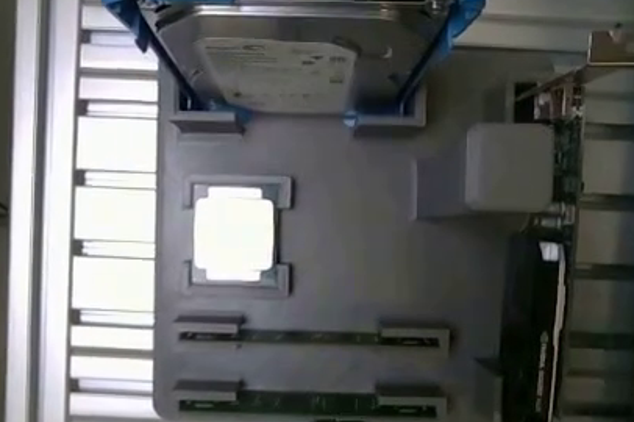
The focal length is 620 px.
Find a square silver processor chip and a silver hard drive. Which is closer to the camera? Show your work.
Square silver processor chip: pixel (238, 230), depth ≈ 32.7 cm
Silver hard drive: pixel (289, 53), depth ≈ 23.0 cm
Comparison: 23.0 < 32.7
Answer: silver hard drive
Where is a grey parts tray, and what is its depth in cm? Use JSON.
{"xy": [324, 186], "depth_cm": 33.8}
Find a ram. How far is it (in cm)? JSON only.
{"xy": [308, 402], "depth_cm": 34.1}
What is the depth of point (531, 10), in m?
0.34
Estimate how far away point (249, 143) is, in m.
0.34
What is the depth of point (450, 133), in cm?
33.6
